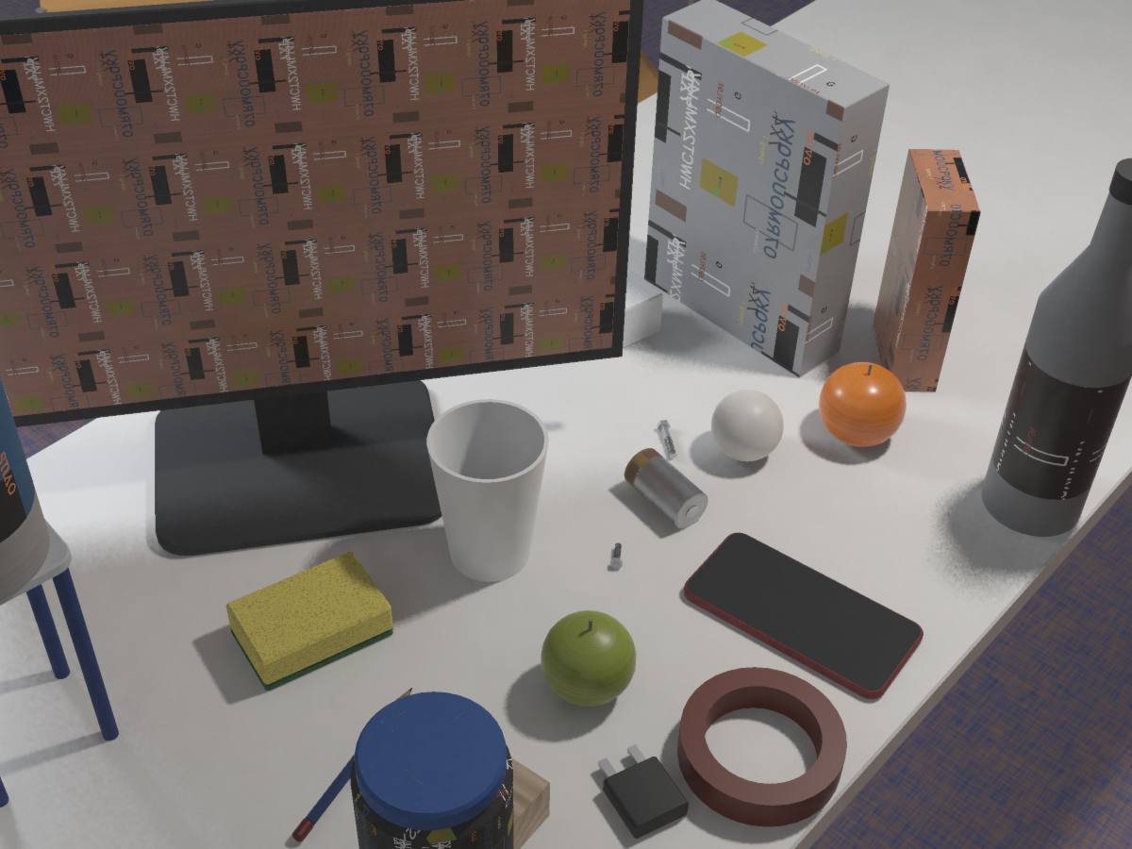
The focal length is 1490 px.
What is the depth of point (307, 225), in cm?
101.7
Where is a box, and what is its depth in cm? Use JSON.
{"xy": [925, 266], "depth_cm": 115.9}
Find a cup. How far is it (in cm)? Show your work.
Location: (489, 507)
Edge pixels: (465, 574), (494, 399)
Span in pixels = √((494 − 465)² + (574 − 399)²) = 177 px
Physical span ≈ 12.9 cm
Distance = focal length × physical span ÷ span in pixels = 1490 × 12.9 ÷ 177 = 108.6 cm
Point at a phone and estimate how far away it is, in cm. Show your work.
Location: (805, 614)
Edge pixels: (707, 559), (902, 667)
Span in pixels = √((902 − 707)² + (667 − 559)²) = 223 px
Physical span ≈ 15.9 cm
Distance = focal length × physical span ÷ span in pixels = 1490 × 15.9 ÷ 223 = 106.2 cm
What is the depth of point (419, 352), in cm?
111.1
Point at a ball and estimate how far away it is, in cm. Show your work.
Location: (747, 424)
Edge pixels: (711, 425), (783, 425)
Span in pixels = 783 − 711 = 72 px
Physical span ≈ 5.5 cm
Distance = focal length × physical span ÷ span in pixels = 1490 × 5.5 ÷ 72 = 113.8 cm
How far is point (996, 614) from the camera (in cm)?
106.9
